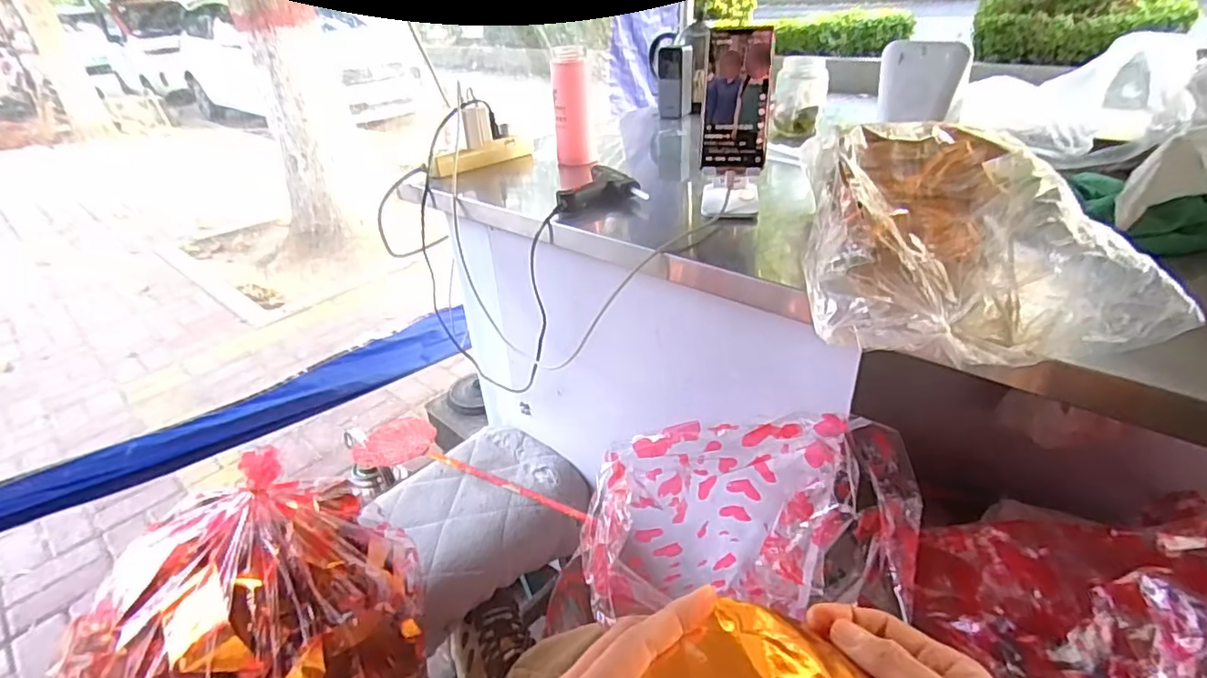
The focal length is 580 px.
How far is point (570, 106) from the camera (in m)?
0.806
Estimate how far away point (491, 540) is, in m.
0.827
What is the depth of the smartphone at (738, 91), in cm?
64.2
